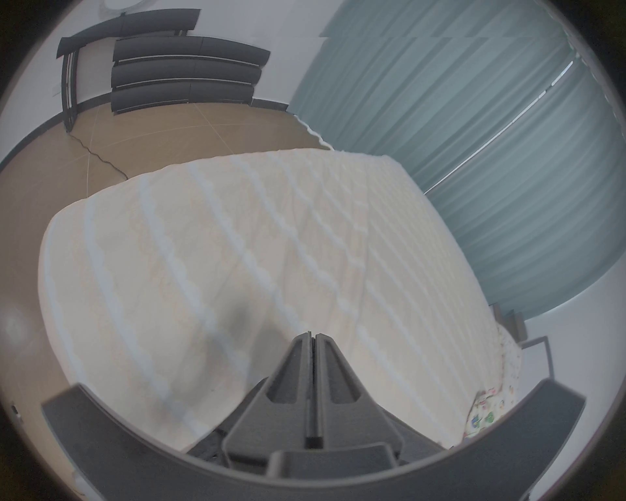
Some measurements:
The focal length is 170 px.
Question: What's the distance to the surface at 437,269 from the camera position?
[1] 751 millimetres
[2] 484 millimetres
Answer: [2]

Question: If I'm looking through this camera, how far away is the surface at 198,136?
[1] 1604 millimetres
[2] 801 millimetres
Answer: [2]

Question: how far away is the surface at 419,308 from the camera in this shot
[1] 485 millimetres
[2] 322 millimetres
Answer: [2]

